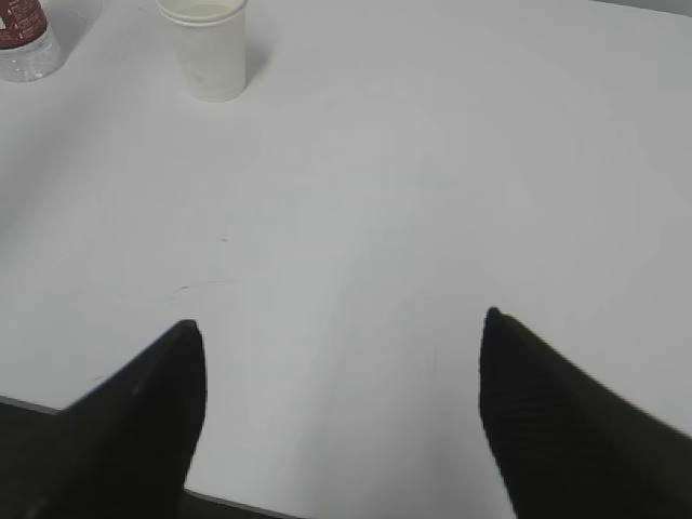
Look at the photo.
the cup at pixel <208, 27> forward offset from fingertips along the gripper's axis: 0.354 m.
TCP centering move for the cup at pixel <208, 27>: Left: 0.099 m, then up: 0.052 m.
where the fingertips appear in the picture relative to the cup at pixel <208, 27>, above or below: Below.
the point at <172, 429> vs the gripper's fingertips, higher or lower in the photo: Lower.
